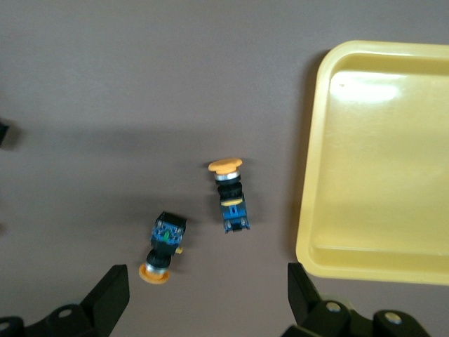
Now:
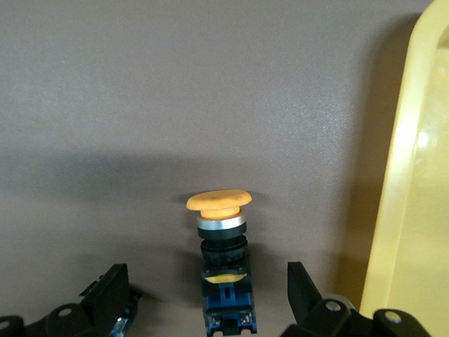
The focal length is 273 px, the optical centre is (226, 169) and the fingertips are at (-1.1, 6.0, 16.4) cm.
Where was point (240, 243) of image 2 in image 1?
[238, 186]
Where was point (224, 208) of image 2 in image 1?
[228, 168]
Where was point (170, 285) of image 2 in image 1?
[201, 213]
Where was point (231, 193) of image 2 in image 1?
[231, 160]
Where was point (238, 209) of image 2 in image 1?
[235, 168]
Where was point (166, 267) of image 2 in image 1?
[199, 203]
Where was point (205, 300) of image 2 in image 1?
[222, 215]
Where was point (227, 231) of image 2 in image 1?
[230, 180]
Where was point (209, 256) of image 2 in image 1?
[222, 193]
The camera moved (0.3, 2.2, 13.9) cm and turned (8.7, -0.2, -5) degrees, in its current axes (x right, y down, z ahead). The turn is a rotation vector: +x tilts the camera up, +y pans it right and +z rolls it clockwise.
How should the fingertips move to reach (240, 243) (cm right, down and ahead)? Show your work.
In image 1: (238, 186)
Lens distortion: small
With the camera's turn undone = (238, 186) rotated by (-8.7, 0.2, 5) degrees = (236, 229)
Shift in y = 229 − 243 = -14 px
Pixels from centre = 229 − 169 = 60 px
Depth = (focal length × move down − pixels from centre × move ahead) ÷ shift = (273 × 2.2 − 60 × 13.9) ÷ (-14) = (600.6 − 834) ÷ (-14) = -233.4 ÷ (-14) = 16.7 cm
Right of the camera = (x − centre x) × depth ÷ focal length = (240 − 226) × 16.7 ÷ 273 = 0.9 cm
Down from the camera = (y − centre y) × depth ÷ focal length = (243 − 169) × 16.7 ÷ 273 = 4.5 cm
Offset = (right, down, depth) − fingertips = (0.9, 4.5, 16.7) − (-1.1, 6.0, 16.4) = (2.0, -1.5, 0.3) cm
Is that point where the fingertips would close? maybe
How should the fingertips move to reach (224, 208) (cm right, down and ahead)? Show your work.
In image 1: (228, 168)
Lens distortion: small
With the camera's turn undone = (228, 168) rotated by (-8.7, 0.2, 5) degrees = (227, 210)
Shift in x = 227 − 224 = 3 px, too small to triangulate
Depth by eye ≈ 14.7 cm
Right of the camera = (x − centre x) × depth ÷ focal length = (224 − 226) × 14.7 ÷ 273 = -0.1 cm
Down from the camera = (y − centre y) × depth ÷ focal length = (208 − 169) × 14.7 ÷ 273 = 2.1 cm
Offset = (right, down, depth) − fingertips = (-0.1, 2.1, 14.7) − (-1.1, 6.0, 16.4) = (1.0, -3.9, -1.7) cm
Is that point where the fingertips would close? no
